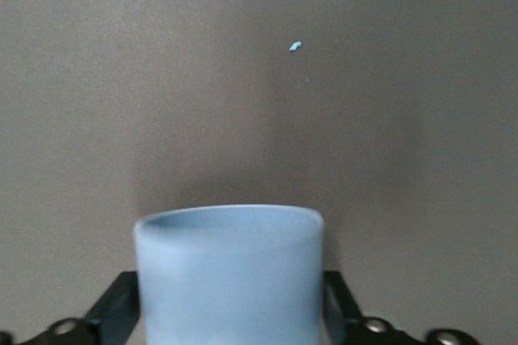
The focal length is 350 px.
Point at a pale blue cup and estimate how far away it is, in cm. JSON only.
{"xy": [231, 274], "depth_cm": 11.3}
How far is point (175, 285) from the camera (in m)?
0.117
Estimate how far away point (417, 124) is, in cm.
19.7
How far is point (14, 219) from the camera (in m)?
0.187
